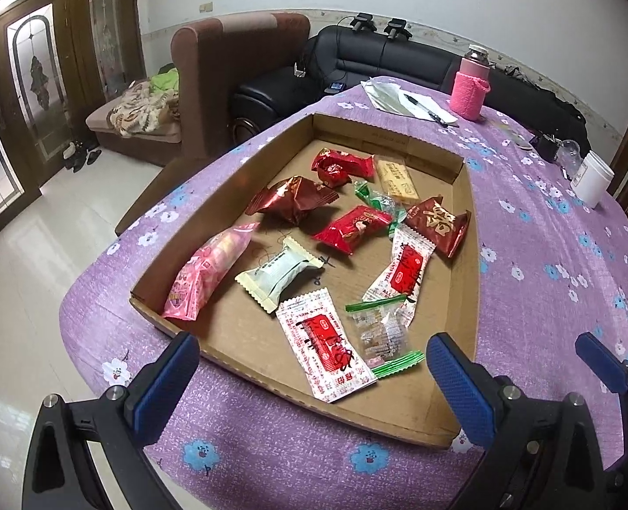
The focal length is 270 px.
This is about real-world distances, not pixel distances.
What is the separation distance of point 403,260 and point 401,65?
1.496 m

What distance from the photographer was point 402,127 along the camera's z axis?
15.41 inches

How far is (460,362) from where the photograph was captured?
82 millimetres

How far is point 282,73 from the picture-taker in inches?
50.27

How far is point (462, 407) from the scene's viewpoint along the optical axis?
0.072 meters

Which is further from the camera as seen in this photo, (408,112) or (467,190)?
(408,112)

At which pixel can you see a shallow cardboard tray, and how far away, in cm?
(473, 241), 19.5 cm

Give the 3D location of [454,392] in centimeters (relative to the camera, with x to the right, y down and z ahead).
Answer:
(5.1, 5.0, 7.9)

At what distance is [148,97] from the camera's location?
57.55 inches

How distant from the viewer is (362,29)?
119.4cm

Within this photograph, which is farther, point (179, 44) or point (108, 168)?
point (108, 168)

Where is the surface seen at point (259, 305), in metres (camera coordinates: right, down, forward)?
(-0.037, 0.035, 0.181)

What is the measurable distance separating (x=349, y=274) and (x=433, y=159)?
20.1 centimetres

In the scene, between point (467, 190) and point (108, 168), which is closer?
point (467, 190)

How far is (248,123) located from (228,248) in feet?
4.197

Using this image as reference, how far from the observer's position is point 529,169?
0.368 m

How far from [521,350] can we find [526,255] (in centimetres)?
12.7

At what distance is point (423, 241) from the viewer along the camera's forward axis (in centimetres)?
21.4
